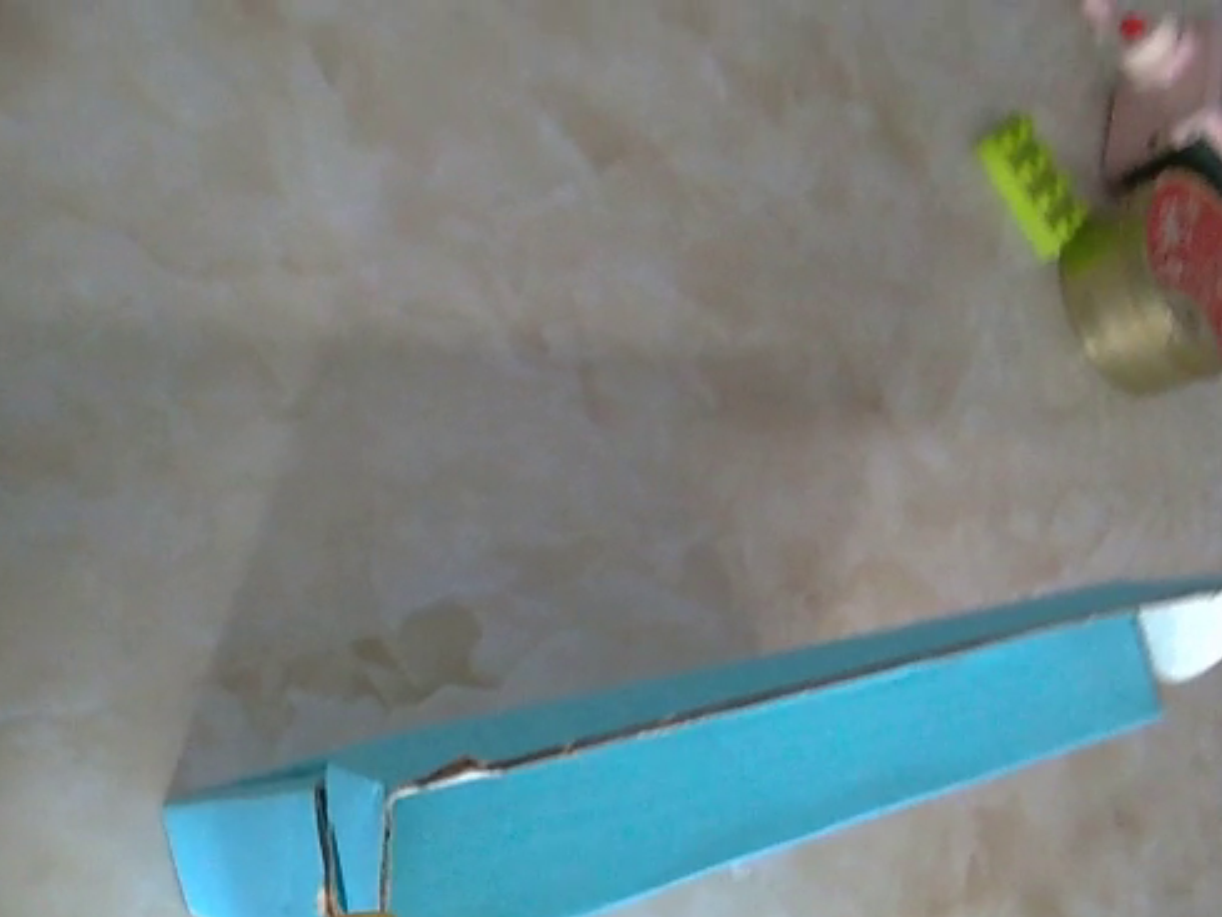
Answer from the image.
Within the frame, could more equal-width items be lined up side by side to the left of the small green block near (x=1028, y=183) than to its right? yes
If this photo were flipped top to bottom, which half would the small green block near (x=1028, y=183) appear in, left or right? right
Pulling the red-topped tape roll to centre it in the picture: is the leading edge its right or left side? left
